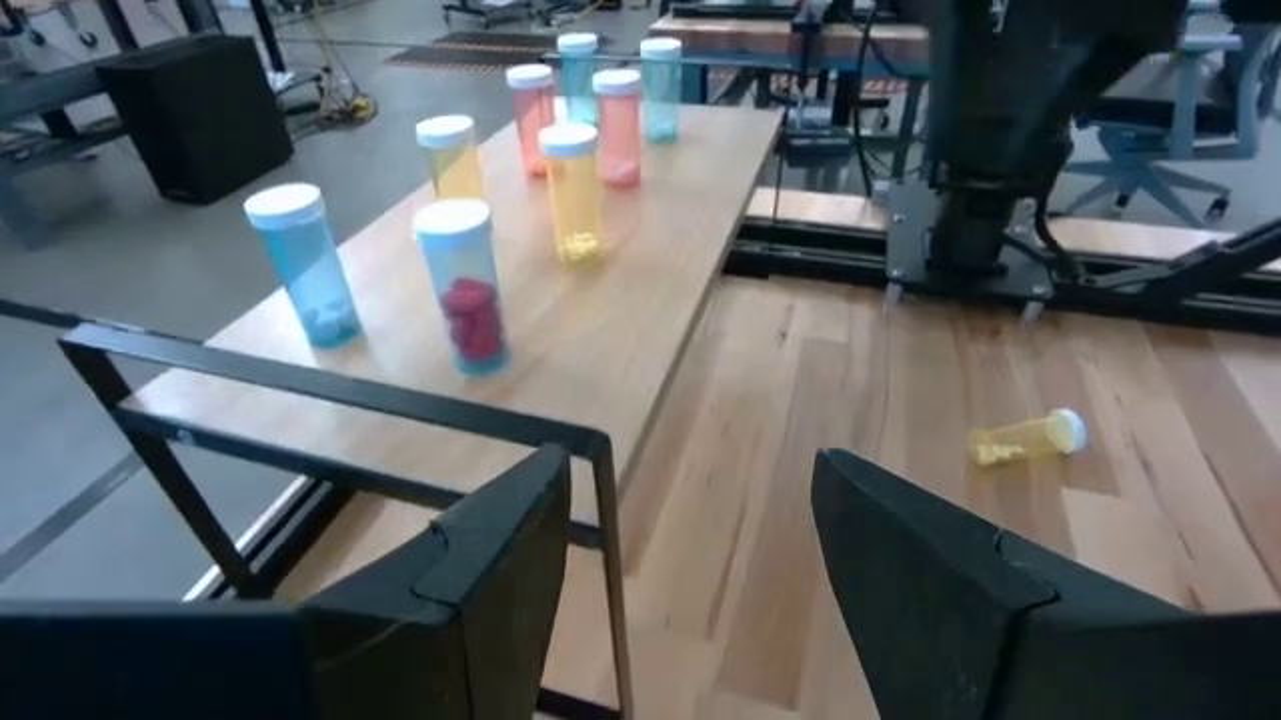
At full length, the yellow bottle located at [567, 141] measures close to 6cm.
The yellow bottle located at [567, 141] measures 2cm across.
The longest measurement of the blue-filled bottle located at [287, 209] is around 6cm.
